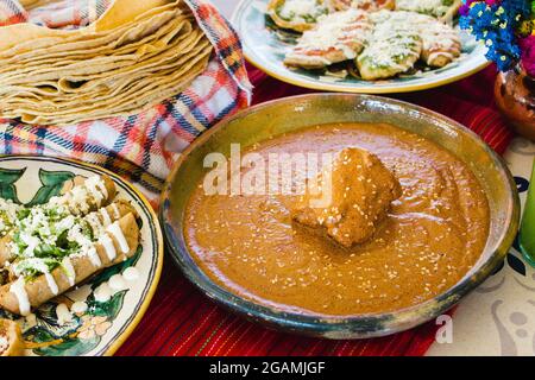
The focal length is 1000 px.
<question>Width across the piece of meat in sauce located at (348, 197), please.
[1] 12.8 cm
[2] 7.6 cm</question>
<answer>2</answer>
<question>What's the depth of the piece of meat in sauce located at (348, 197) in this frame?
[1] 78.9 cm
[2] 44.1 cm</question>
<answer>1</answer>
